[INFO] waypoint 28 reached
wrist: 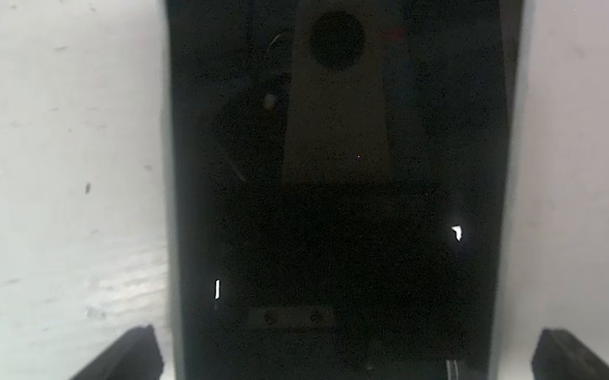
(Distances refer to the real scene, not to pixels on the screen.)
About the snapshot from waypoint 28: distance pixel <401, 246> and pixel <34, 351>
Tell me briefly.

Somewhere around 0.10 m.

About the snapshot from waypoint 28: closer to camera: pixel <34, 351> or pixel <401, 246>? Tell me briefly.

Pixel <401, 246> is nearer the lens.

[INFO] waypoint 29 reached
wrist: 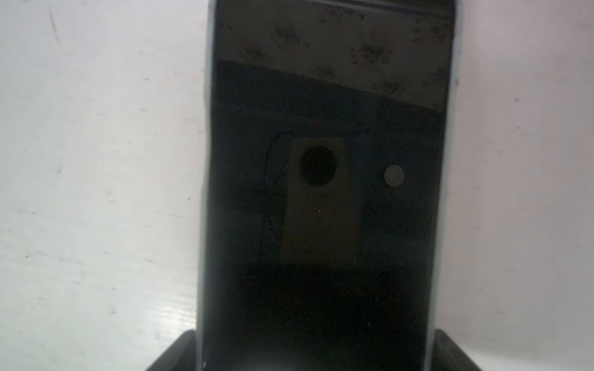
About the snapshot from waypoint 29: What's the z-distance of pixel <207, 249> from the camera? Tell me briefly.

0.09 m.

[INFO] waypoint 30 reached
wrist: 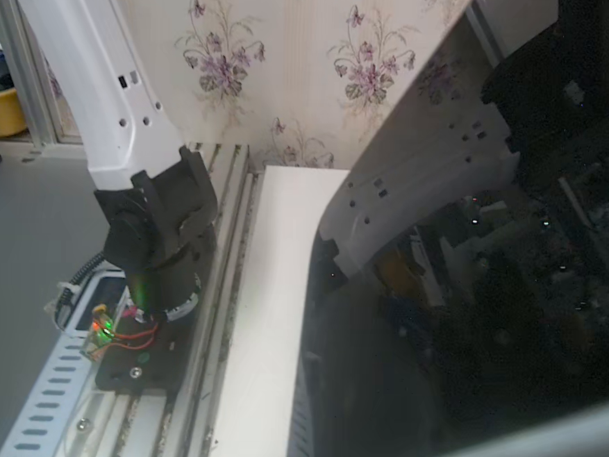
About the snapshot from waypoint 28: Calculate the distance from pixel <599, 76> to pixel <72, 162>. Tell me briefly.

Estimated: 0.12 m.

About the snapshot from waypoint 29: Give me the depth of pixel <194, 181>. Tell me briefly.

Around 0.10 m.

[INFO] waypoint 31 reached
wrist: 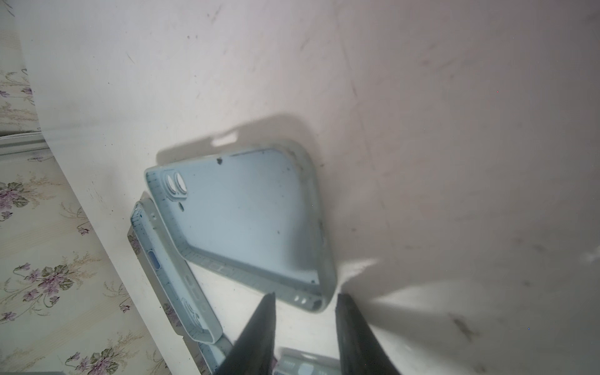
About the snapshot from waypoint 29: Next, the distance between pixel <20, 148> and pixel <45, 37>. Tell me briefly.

Looks like 0.04 m.

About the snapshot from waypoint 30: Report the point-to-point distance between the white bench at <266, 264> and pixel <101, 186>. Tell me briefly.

Roughly 0.21 m.

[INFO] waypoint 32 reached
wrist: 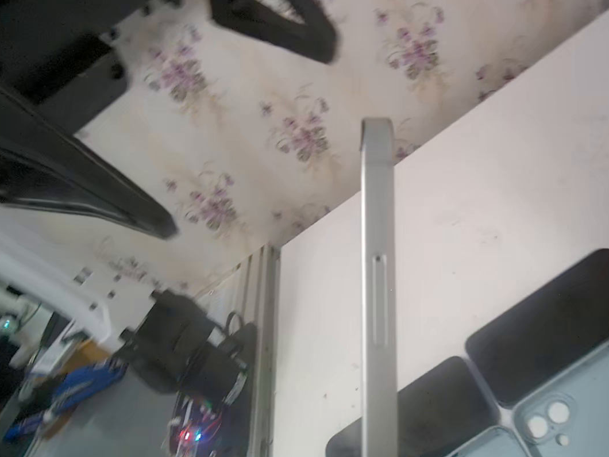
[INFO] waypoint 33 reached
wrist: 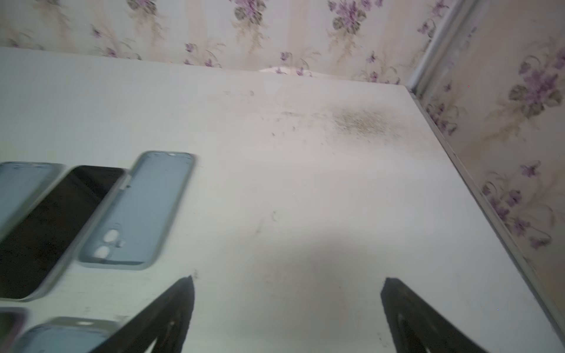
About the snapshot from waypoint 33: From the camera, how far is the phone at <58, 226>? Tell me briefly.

0.21 m, roughly.

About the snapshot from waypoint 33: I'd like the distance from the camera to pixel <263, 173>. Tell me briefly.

It's roughly 0.28 m from the lens.

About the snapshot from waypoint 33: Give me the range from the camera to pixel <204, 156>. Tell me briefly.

Roughly 0.29 m from the viewpoint.

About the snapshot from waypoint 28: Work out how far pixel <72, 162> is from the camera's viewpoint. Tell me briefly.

I'd say 0.10 m.

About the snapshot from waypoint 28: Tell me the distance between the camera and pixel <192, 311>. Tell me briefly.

Close to 0.10 m.

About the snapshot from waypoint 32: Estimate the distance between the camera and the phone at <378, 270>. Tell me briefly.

It's roughly 0.09 m from the lens.

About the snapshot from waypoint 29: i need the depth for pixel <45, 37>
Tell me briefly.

Roughly 0.10 m from the viewpoint.

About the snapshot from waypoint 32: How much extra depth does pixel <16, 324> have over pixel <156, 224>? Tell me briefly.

About 1.10 m further away.

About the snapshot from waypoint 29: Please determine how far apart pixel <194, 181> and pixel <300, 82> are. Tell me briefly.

About 0.05 m.

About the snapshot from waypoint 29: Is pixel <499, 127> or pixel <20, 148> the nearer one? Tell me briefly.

That would be pixel <499, 127>.

